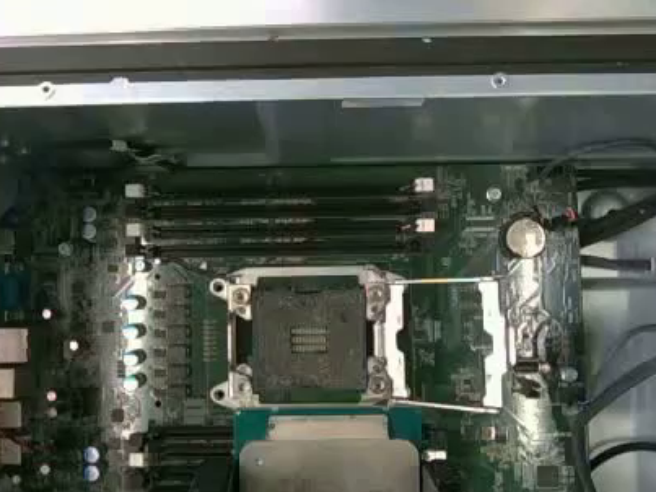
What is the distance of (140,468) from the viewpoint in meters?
0.32

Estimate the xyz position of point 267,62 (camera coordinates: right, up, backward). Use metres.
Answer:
(-0.018, 0.056, -0.194)

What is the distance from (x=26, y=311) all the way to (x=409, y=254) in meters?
0.20

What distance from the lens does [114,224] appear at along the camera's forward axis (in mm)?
336

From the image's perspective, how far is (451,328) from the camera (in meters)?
0.34

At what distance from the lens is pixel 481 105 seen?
0.24 metres

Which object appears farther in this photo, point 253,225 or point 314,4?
point 314,4

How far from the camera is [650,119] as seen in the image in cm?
27.3

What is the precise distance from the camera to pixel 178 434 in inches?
12.96

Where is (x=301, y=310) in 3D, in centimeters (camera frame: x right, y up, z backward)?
(-1.4, -3.3, -33.6)

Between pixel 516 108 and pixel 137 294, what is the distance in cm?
20.6

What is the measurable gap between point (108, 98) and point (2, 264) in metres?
0.17

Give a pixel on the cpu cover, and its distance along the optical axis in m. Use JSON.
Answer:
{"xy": [454, 347], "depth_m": 0.340}

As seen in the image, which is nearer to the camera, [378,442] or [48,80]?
[378,442]

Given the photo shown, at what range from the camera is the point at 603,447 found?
1.155ft

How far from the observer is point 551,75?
0.20 meters

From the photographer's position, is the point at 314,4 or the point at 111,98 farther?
the point at 314,4

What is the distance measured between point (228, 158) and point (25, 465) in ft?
0.62
